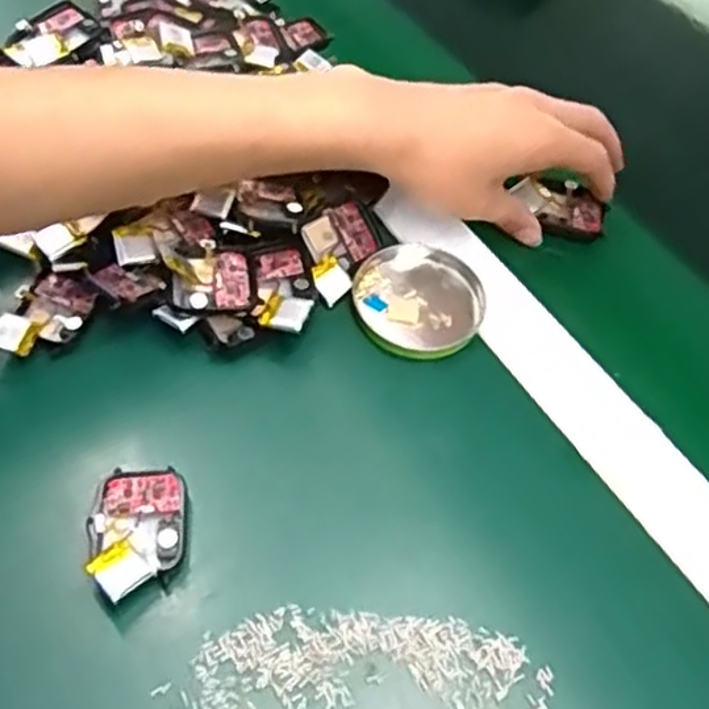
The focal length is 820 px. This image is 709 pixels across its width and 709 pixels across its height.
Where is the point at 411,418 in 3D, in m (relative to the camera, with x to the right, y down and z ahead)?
(0.026, 0.029, 0.390)

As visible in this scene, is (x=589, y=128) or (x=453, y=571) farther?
(x=589, y=128)

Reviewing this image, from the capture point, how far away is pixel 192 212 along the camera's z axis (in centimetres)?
40.7

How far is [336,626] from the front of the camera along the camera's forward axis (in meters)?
0.335

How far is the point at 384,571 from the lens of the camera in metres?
0.351

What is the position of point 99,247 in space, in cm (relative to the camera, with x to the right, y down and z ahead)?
(-12.5, -5.2, 39.4)

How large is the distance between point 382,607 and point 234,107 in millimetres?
213

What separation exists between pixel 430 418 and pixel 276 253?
11.1 centimetres

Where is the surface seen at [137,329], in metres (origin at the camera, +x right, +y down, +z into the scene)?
(-0.105, -0.012, 0.394)

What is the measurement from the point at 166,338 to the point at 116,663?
0.144 m

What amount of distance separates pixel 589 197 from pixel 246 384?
0.763 ft

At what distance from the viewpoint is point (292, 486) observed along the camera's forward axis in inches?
14.46

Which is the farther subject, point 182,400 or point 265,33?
point 265,33

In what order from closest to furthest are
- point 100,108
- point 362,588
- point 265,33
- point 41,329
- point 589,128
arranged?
1. point 100,108
2. point 362,588
3. point 41,329
4. point 589,128
5. point 265,33

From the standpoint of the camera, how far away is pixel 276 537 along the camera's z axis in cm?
35.4

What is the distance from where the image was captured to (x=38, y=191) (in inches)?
12.64

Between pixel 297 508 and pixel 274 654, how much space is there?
0.197 feet

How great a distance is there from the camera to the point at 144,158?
333 millimetres

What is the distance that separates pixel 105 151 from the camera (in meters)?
0.322

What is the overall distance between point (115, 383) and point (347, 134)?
15.8 centimetres

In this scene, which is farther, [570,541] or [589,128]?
[589,128]

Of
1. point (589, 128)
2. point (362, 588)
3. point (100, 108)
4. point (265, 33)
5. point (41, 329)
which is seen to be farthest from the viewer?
point (265, 33)

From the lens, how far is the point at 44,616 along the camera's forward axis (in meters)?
0.323
